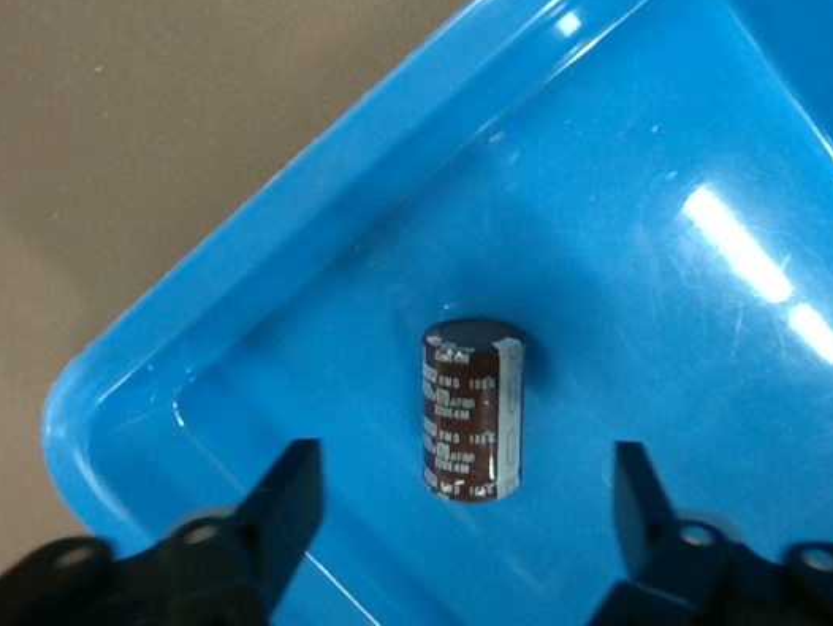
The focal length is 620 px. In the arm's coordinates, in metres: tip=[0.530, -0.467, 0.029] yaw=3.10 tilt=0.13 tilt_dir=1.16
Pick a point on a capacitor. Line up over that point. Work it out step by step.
Capacitor: pixel (471, 409)
Going straight down, the gripper lands at: (467, 482)
Offset right in the image ~ 0.001 m
Offset up in the image ~ 0.021 m
Image right, in the arm's axes = (cos(yaw), sin(yaw)) = (cos(3.10), sin(3.10)) = (-0.999, 0.042)
Image up, in the arm's axes = (-sin(yaw), cos(yaw)) = (-0.042, -0.999)
Move = offset right * image right + offset up * image up = 0.001 * (-0.999, 0.042) + 0.021 * (-0.042, -0.999) = (-0.002, -0.021) m
Target = tip + move = (0.530, -0.467) + (-0.002, -0.021) = (0.528, -0.488) m
Distance to move = sqrt((-0.002)**2 + (-0.021)**2) = 0.021 m
Lined up before moving (within 0.02 m)? 0.021 >= 0.02, so no
